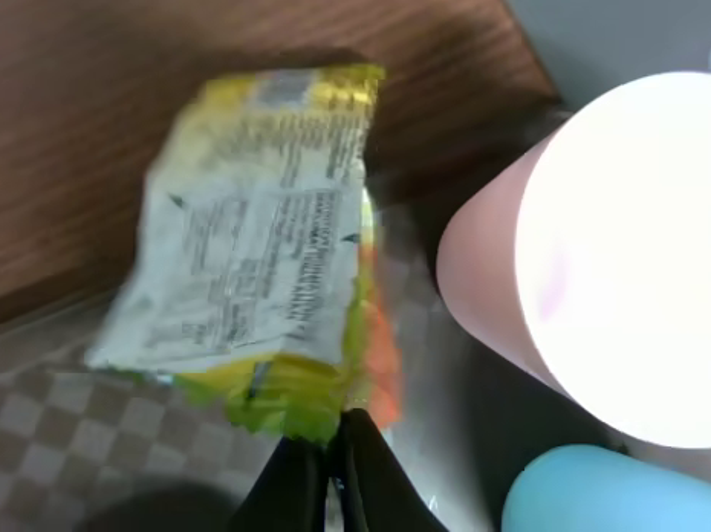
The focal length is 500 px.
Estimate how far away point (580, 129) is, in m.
0.100
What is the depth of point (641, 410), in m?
0.097
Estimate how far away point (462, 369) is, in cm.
18.1
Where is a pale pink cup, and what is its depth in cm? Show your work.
Position in the image: (650, 257)
Endpoints: (626, 84), (626, 436)
Span in the image = 436 − 84 = 352 px
True span ≈ 7.1 cm
Distance = focal length × true span ÷ span in the image = 500 × 7.1 ÷ 352 = 10.1 cm
